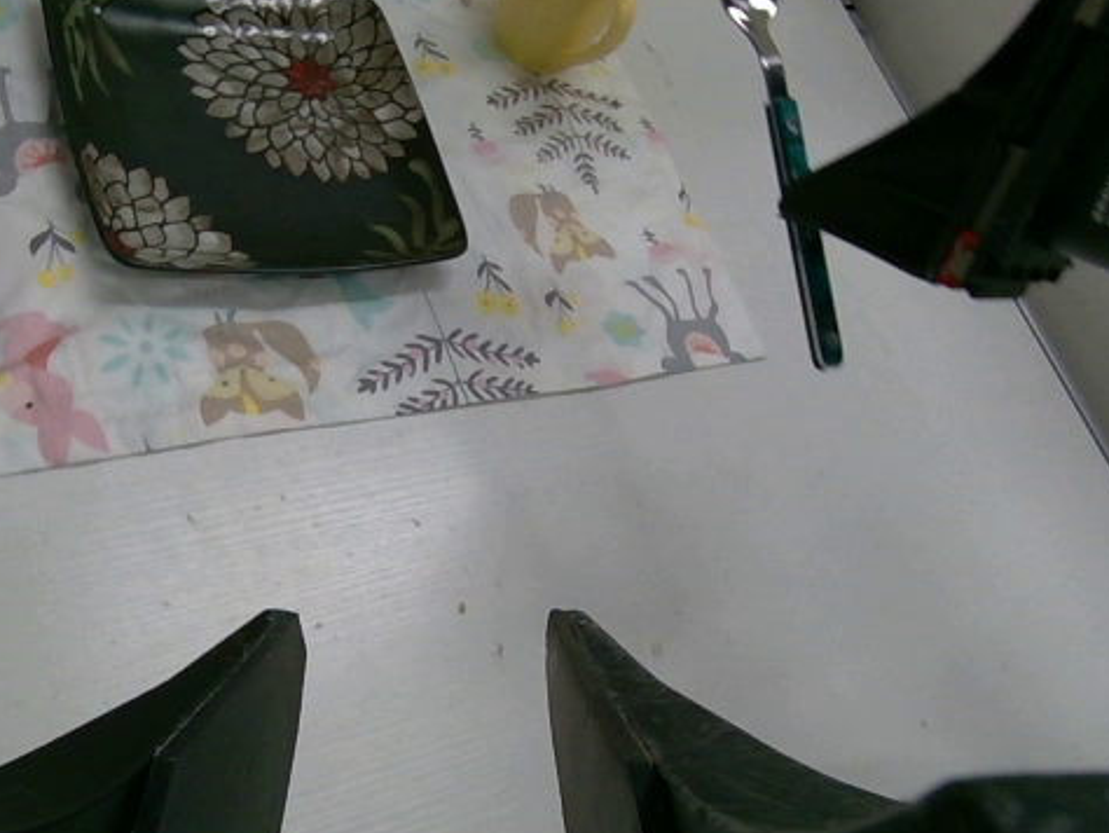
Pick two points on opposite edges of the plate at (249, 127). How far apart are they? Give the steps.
True size ≈ 19.4 cm
Edges: (63, 113), (426, 120)
Size in pixels = √((426 − 63)² + (120 − 113)²) = 363 px
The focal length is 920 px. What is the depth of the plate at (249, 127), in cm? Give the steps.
Distance from the camera = focal length × true size ÷ size in pixels = 920 × 19.4 ÷ 363 = 49.2 cm
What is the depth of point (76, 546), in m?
0.379
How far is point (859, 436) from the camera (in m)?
0.595
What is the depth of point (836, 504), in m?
0.564
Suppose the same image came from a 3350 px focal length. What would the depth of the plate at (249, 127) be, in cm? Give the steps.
Distance from the camera = focal length × true size ÷ size in pixels = 3350 × 19.4 ÷ 363 = 179.0 cm
